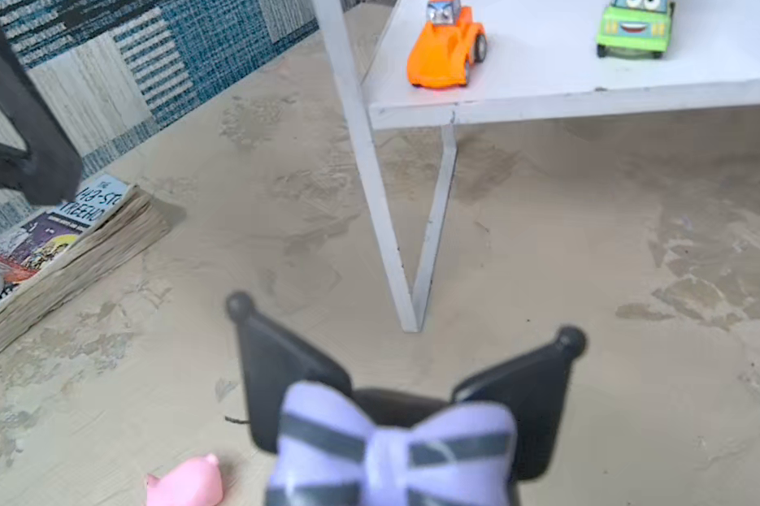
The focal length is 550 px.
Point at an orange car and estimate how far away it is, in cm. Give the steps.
Pixel: (453, 42)
Edge pixels: (435, 88), (465, 6)
Size in pixels = sqrt((465 - 435)**2 + (88 - 6)**2) = 87 px
Physical size ~ 4.2 cm
Distance = focal length * physical size / size in pixels = 550 * 4.2 / 87 = 26.6 cm
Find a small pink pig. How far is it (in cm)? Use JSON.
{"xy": [188, 489], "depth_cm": 30.4}
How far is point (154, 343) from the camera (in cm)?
42.1
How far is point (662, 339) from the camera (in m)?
0.336
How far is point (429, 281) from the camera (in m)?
0.406
